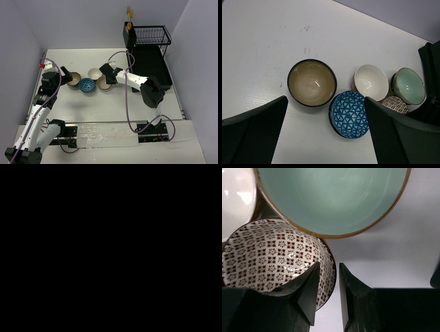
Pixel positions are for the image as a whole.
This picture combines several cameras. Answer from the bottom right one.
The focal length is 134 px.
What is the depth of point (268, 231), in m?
0.144
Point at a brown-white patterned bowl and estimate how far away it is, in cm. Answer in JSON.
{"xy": [273, 257], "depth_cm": 17.1}
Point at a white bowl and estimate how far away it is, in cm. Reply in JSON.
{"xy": [236, 195], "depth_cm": 17.3}
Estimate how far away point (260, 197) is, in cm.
13.1
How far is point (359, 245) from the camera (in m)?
0.201
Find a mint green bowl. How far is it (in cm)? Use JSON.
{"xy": [334, 199], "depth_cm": 14.9}
